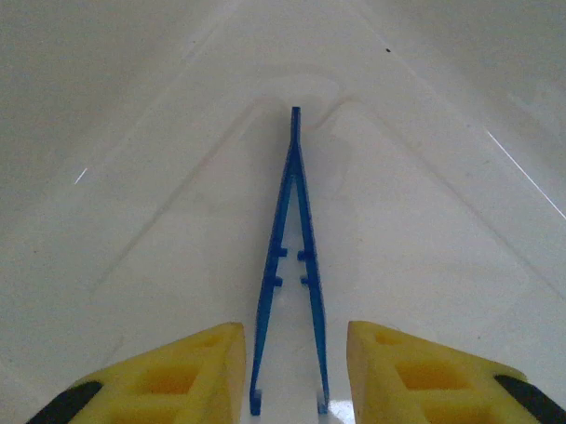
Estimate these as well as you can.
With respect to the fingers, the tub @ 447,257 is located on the right.
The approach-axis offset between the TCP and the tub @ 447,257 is 41 mm.
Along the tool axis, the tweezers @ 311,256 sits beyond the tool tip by 37 mm.
